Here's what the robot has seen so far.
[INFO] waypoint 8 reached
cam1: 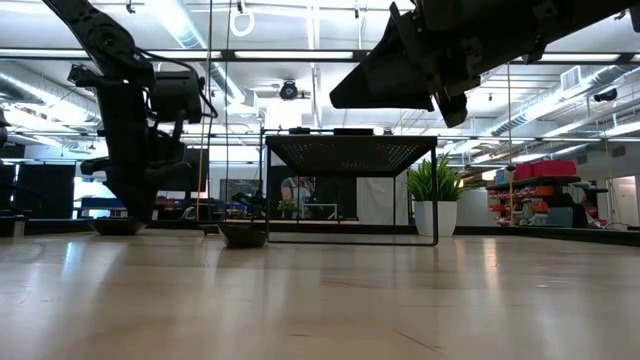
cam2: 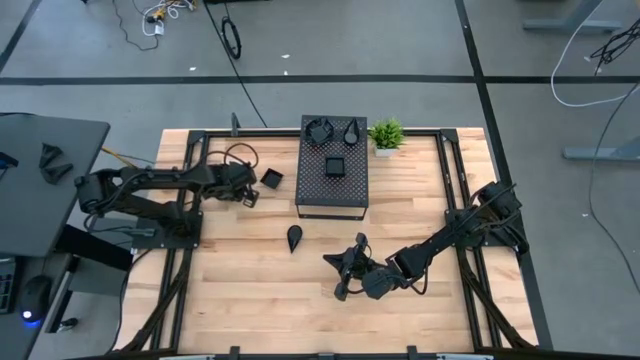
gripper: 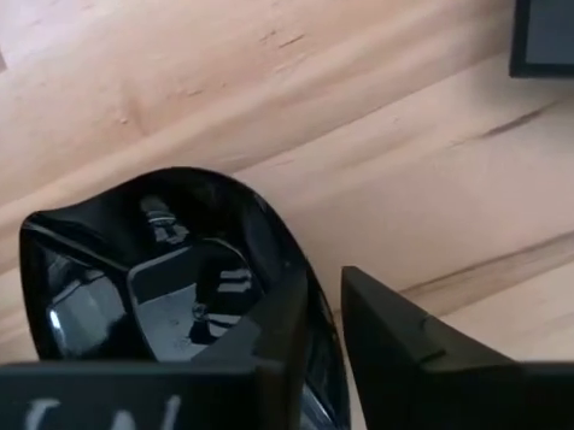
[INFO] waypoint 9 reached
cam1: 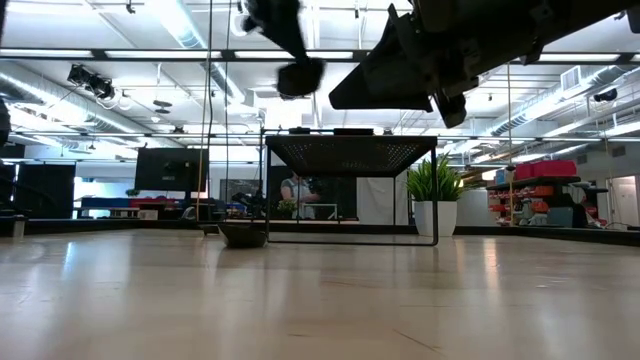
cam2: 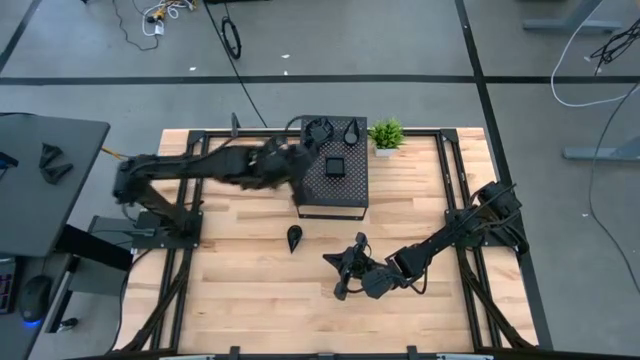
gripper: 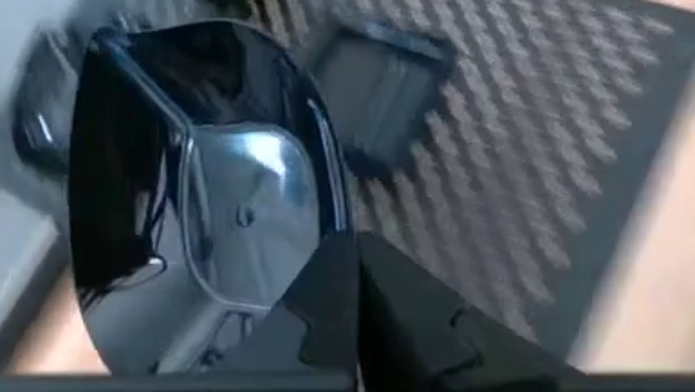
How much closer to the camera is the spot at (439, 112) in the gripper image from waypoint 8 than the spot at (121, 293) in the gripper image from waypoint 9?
3.1 cm.

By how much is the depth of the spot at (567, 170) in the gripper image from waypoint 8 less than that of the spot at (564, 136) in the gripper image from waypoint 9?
12.6 cm.

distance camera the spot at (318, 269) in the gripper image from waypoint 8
12.6 cm.

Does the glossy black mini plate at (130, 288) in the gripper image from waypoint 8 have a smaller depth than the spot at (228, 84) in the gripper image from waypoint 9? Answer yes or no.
Yes.

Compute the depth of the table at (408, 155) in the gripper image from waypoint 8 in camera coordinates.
12.3 cm.

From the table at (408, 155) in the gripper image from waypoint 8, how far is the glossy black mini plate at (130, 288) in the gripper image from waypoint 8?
9.2 cm.

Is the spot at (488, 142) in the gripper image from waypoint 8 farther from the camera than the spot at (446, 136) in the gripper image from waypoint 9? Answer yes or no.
No.

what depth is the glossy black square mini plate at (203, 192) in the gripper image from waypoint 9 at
15.2 cm.

